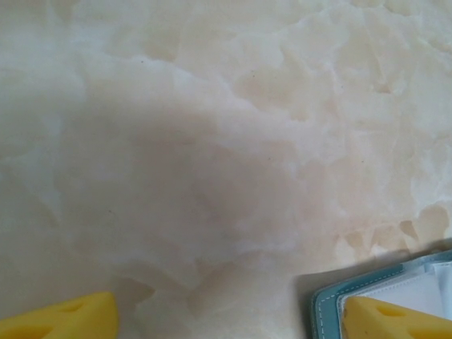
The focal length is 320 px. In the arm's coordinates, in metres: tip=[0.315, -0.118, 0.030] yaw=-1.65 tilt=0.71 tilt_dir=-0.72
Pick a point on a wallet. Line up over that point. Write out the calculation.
Wallet: pixel (445, 284)
Going straight down, the gripper lands at: (206, 297)
Gap right in the image ≈ 0.120 m
Gap up in the image ≈ -0.003 m
Image right, in the arm's axes = (cos(yaw), sin(yaw)) = (cos(-1.65), sin(-1.65)) = (-0.079, -0.997)
Image up, in the arm's axes = (-sin(yaw), cos(yaw)) = (0.997, -0.079)
Move = gap right × image right + gap up × image up = 0.120 × (-0.079, -0.997) + (-0.003) × (0.997, -0.079) = (-0.012, -0.119) m
New position = tip + move = (0.315, -0.118) + (-0.012, -0.119) = (0.303, -0.237) m
Length of the move = √((-0.012)² + (-0.119)²) = 0.120 m
Lined up to begin with (within 0.02 m)? 0.120 ≥ 0.02, so no
